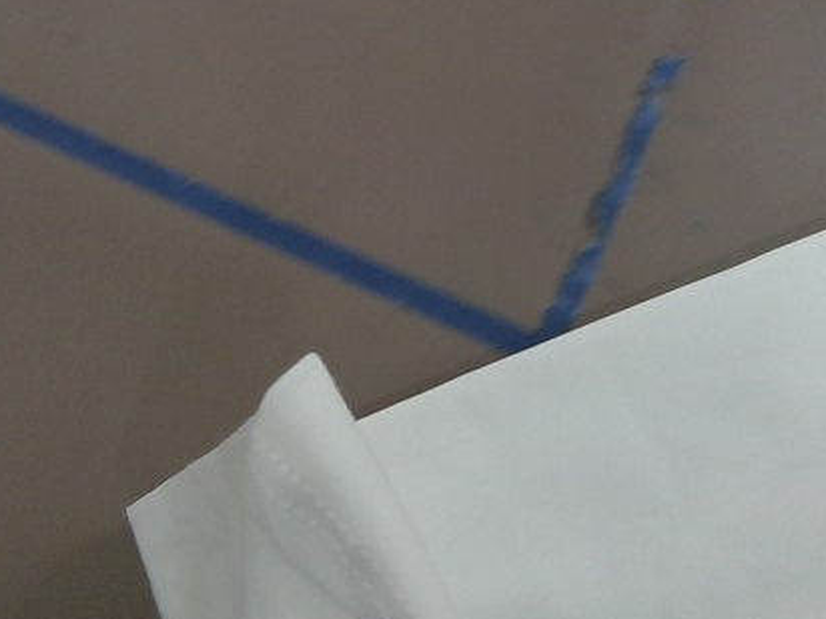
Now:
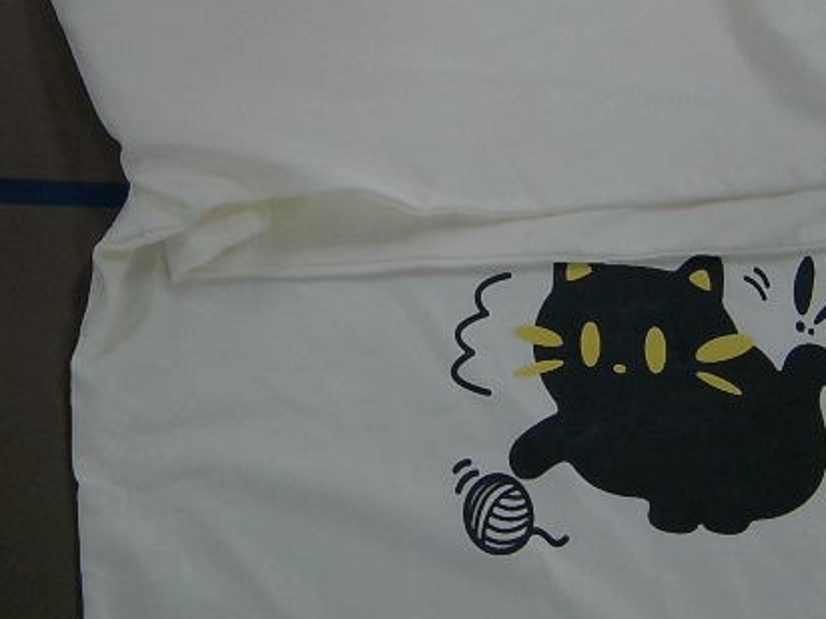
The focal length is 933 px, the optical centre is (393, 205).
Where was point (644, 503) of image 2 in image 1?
out of view
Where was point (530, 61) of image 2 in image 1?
out of view
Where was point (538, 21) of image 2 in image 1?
out of view
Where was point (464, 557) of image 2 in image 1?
out of view
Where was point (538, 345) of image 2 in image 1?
out of view
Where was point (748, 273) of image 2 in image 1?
out of view
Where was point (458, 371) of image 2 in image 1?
out of view
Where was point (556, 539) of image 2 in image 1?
out of view
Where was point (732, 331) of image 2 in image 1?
out of view
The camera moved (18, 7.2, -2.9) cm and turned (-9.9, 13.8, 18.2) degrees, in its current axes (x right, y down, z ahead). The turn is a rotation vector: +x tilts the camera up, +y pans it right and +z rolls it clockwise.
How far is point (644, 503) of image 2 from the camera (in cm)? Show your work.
In image 1: out of view, so can't triangulate
Estimated depth ≈ 39.1 cm
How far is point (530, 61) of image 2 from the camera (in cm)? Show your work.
In image 1: out of view, so can't triangulate
Estimated depth ≈ 42.4 cm
